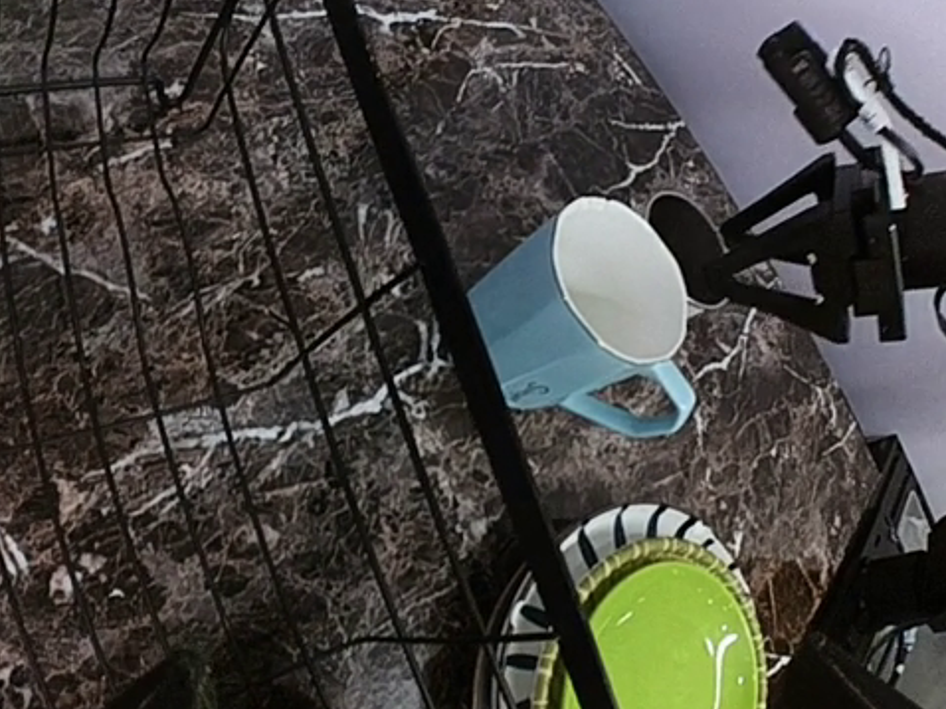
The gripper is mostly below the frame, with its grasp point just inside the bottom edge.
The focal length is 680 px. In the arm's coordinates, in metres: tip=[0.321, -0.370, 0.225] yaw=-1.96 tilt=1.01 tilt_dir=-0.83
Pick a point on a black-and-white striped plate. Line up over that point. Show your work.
Black-and-white striped plate: pixel (596, 537)
Where the gripper would land: (220, 646)
Offset right in the picture ≈ 0.187 m
Offset up in the picture ≈ 0.061 m
Picture right, in the arm's axes = (cos(yaw), sin(yaw)) = (cos(-1.96), sin(-1.96)) = (-0.379, -0.925)
Picture up, in the arm's axes = (-sin(yaw), cos(yaw)) = (0.925, -0.379)
Move = offset right × picture right + offset up × picture up = 0.187 × (-0.379, -0.925) + 0.061 × (0.925, -0.379) = (-0.014, -0.196) m
Target = tip + move = (0.321, -0.370) + (-0.014, -0.196) = (0.307, -0.566) m
Length of the move = √((-0.014)² + (-0.196)²) = 0.196 m
Already lined up (within 0.02 m)? 0.196 ≥ 0.02, so no
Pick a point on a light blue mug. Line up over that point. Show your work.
Light blue mug: pixel (570, 343)
Where the gripper would land: (220, 646)
Offset right in the picture ≈ 0.111 m
Offset up in the picture ≈ 0.128 m
Picture right, in the arm's axes = (cos(yaw), sin(yaw)) = (cos(-1.96), sin(-1.96)) = (-0.379, -0.925)
Picture up, in the arm's axes = (-sin(yaw), cos(yaw)) = (0.925, -0.379)
Move = offset right × picture right + offset up × picture up = 0.111 × (-0.379, -0.925) + 0.128 × (0.925, -0.379) = (0.076, -0.151) m
Target = tip + move = (0.321, -0.370) + (0.076, -0.151) = (0.397, -0.521) m
Length of the move = √(0.076² + (-0.151)²) = 0.169 m
Already lined up (within 0.02 m)? 0.169 ≥ 0.02, so no
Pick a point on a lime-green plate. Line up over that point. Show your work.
Lime-green plate: pixel (671, 616)
Where the gripper would land: (220, 646)
Offset right in the picture ≈ 0.223 m
Offset up in the picture ≈ 0.016 m
Picture right, in the arm's axes = (cos(yaw), sin(yaw)) = (cos(-1.96), sin(-1.96)) = (-0.379, -0.925)
Picture up, in the arm's axes = (-sin(yaw), cos(yaw)) = (0.925, -0.379)
Move = offset right × picture right + offset up × picture up = 0.223 × (-0.379, -0.925) + 0.016 × (0.925, -0.379) = (-0.070, -0.212) m
Target = tip + move = (0.321, -0.370) + (-0.070, -0.212) = (0.251, -0.582) m
Length of the move = √((-0.070)² + (-0.212)²) = 0.223 m
Already lined up (within 0.02 m)? 0.223 ≥ 0.02, so no
